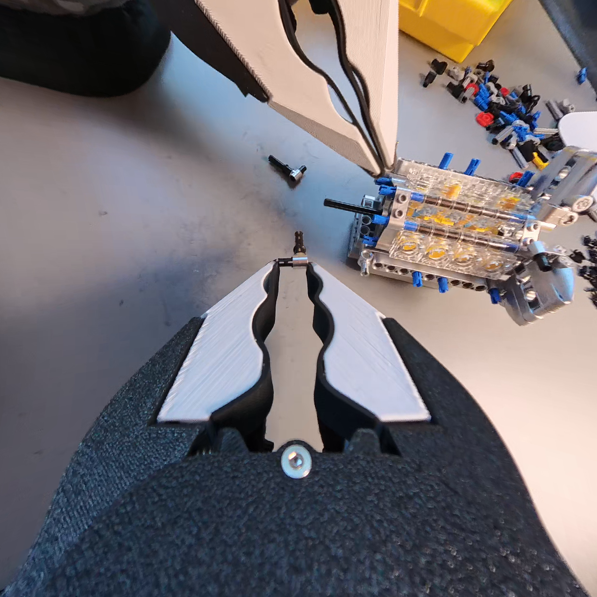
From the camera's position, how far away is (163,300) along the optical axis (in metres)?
0.18

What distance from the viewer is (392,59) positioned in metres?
0.10

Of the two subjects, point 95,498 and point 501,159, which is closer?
point 95,498

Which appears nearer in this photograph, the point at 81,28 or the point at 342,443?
the point at 342,443

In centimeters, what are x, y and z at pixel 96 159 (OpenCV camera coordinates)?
(-16.0, -11.0, 20.4)

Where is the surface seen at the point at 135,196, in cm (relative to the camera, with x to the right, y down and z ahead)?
(-12.5, -7.8, 19.8)

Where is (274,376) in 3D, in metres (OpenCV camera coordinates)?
(-0.016, 0.052, 0.173)

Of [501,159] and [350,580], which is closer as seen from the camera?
[350,580]

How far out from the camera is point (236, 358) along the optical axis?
0.262 ft

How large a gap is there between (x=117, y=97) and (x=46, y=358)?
0.718ft

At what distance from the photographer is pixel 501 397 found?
0.18 metres

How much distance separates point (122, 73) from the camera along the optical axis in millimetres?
216

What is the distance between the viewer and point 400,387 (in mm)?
72

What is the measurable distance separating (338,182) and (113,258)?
183 millimetres

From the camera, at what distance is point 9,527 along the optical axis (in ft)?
0.46

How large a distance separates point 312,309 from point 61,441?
169 mm

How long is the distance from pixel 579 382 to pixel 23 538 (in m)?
0.36

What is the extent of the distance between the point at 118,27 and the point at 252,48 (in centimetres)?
22.1

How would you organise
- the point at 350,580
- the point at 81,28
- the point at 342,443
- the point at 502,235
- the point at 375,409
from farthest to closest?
the point at 81,28 > the point at 342,443 > the point at 502,235 > the point at 375,409 > the point at 350,580

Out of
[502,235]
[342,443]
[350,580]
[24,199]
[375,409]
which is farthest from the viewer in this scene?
[24,199]

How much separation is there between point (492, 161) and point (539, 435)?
0.23 metres

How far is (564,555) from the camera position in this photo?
0.527ft

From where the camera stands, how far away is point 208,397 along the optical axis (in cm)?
6.8
